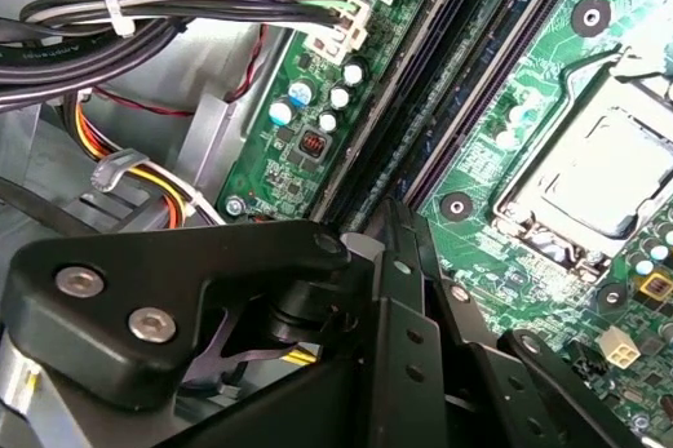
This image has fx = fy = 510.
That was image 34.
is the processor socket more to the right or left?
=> right
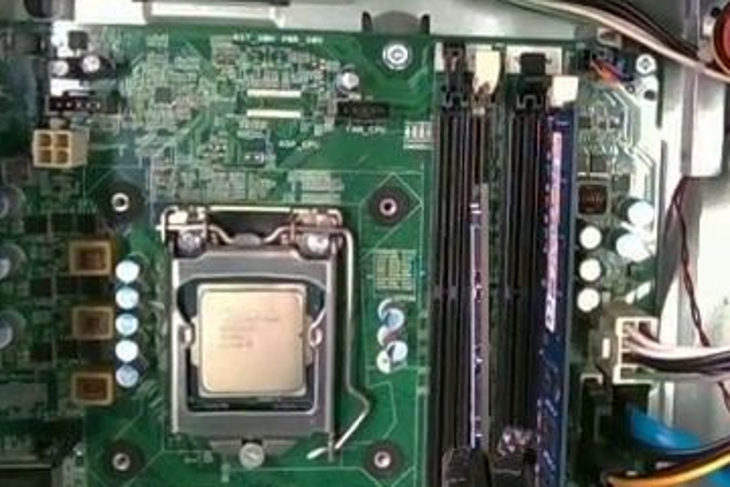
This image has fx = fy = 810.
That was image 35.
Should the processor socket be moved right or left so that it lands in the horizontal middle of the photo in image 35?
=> right
